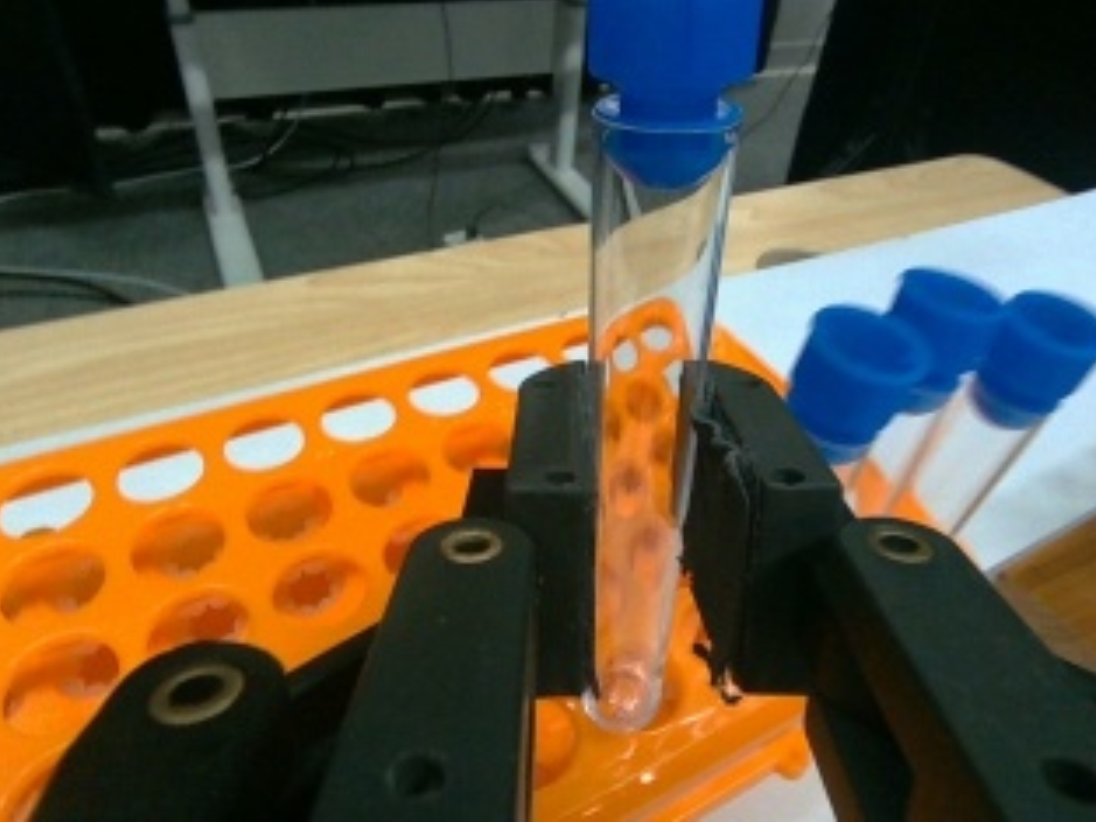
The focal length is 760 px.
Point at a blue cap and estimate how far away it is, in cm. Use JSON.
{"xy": [863, 362], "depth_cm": 10.6}
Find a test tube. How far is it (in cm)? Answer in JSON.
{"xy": [1055, 337], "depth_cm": 11.9}
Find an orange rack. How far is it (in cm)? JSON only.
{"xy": [225, 522], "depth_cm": 16.0}
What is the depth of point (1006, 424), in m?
0.129
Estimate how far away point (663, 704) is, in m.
0.138
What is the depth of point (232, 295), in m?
0.337
